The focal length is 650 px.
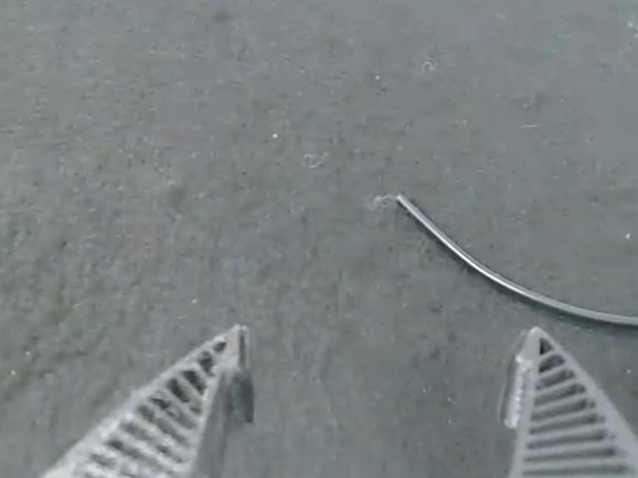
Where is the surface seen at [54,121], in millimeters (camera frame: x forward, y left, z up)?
(256, 103, 45)

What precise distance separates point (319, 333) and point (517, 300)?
0.203ft

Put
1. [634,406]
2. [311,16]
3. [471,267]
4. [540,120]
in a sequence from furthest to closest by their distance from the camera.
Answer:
[311,16], [540,120], [471,267], [634,406]

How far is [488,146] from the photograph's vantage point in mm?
233

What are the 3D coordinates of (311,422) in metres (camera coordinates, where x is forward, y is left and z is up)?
(0.186, 0.002, -0.053)

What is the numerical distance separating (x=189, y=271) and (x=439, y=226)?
0.277 feet

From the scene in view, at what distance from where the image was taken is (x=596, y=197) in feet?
0.715

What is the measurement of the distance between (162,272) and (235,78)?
8.9cm

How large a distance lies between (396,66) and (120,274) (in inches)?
5.14

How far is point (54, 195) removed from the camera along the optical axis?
0.778 feet

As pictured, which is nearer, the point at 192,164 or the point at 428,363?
the point at 428,363

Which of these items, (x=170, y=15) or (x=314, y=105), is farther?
(x=170, y=15)

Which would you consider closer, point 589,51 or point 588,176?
point 588,176

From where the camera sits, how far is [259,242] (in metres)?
0.220

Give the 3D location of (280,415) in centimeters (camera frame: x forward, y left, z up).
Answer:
(18.8, 1.1, -5.1)

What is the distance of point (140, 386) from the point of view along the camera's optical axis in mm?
195

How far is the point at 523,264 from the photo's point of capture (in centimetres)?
20.7

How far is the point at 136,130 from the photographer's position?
250mm

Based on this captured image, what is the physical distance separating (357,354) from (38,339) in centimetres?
10.2

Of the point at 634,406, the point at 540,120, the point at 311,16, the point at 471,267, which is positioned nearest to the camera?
the point at 634,406

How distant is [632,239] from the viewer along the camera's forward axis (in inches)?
8.22

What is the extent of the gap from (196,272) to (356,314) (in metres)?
0.055

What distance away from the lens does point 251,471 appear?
0.591 ft
